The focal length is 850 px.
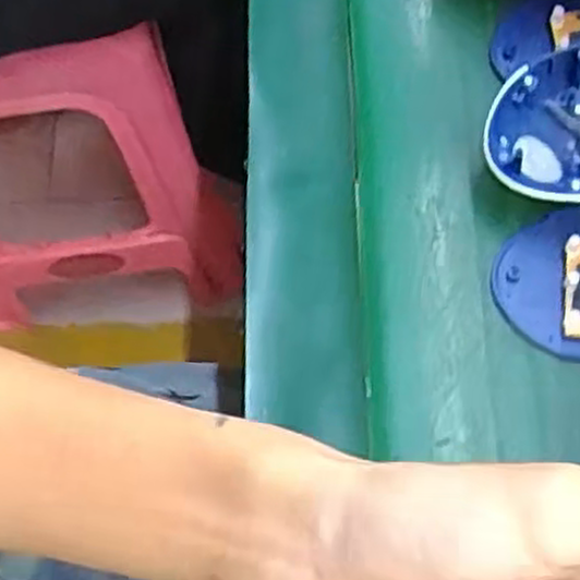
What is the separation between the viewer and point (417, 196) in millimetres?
393

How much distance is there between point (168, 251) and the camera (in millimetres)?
1024

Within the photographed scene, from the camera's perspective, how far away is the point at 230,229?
105.7cm

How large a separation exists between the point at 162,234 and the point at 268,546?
2.647 ft

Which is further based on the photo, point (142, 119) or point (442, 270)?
point (142, 119)

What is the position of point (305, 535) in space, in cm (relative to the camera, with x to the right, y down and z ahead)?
(0.4, 6.4, 21.8)

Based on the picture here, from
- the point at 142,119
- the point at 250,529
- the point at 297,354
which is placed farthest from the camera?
the point at 142,119

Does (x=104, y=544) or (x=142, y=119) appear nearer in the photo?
(x=104, y=544)

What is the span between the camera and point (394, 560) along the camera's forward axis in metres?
0.202

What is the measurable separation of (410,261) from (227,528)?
0.595 feet

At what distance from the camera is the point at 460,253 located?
0.376m

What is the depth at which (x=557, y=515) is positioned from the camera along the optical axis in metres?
0.186

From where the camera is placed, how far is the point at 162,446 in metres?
0.246

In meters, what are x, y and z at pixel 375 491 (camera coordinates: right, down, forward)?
(0.021, 0.050, 0.209)

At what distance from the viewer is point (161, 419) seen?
25.3 cm

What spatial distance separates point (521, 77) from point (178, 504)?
9.41 inches

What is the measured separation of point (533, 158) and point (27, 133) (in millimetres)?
1043

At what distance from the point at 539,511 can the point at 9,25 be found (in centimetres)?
64.9

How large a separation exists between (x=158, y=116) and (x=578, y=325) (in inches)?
24.29

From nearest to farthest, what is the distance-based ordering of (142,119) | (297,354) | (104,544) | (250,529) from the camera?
(250,529) < (104,544) < (297,354) < (142,119)

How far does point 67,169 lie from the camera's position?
121.7 centimetres

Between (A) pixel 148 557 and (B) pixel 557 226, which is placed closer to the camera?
(A) pixel 148 557

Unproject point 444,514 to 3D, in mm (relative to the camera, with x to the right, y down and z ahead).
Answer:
(36, 53, 197)
